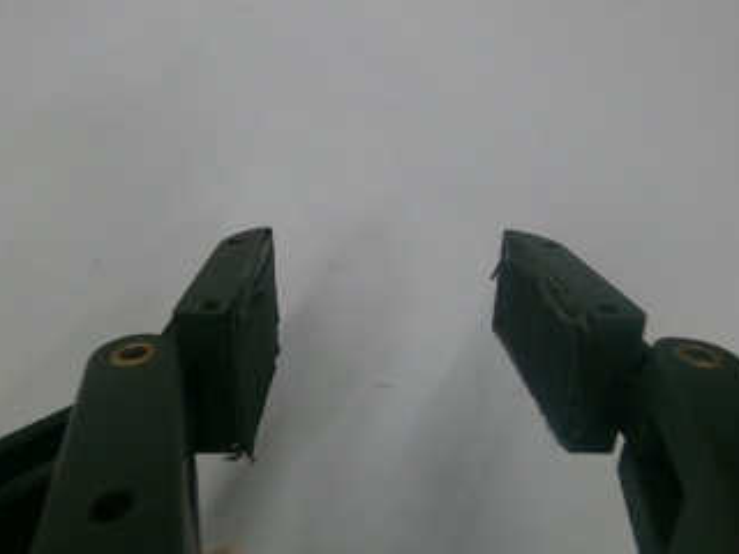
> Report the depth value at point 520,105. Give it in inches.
6.8 inches
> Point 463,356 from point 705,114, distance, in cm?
13.5 centimeters
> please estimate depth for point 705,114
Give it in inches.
7.4 inches
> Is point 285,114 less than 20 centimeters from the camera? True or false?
true
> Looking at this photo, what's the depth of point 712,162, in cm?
18.1 centimeters
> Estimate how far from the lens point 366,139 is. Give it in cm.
15.8 centimeters
